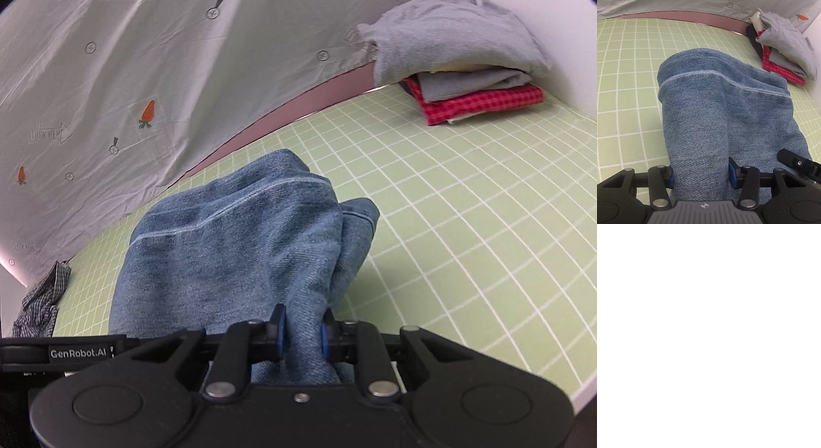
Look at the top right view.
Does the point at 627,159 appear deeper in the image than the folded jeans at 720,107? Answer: yes
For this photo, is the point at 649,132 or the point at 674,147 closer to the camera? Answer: the point at 674,147
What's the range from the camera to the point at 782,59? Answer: 51.1 centimeters
